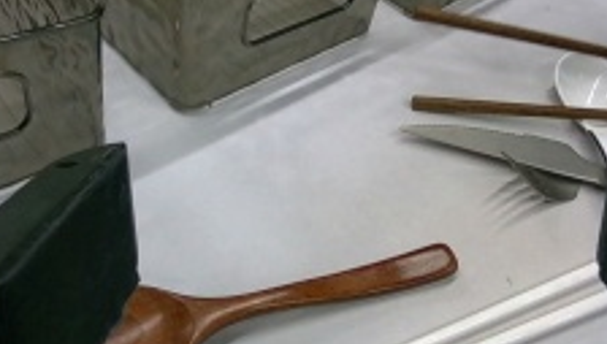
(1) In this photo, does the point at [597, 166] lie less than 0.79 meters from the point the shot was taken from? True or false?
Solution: true
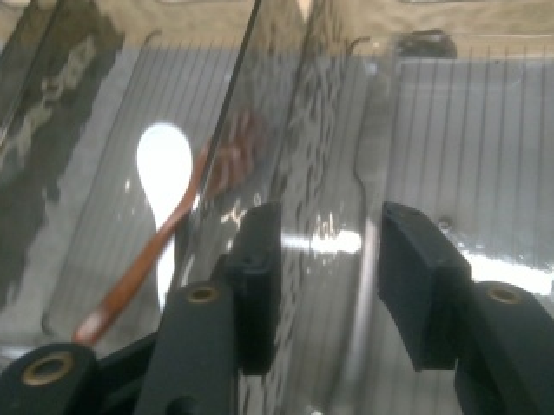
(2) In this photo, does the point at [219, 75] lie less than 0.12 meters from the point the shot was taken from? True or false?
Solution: false
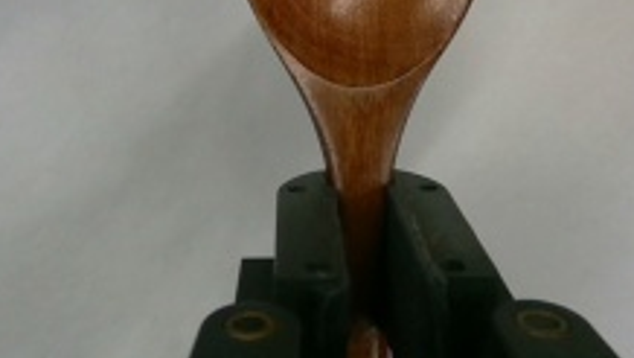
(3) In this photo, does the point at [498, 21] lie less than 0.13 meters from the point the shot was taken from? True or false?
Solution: false
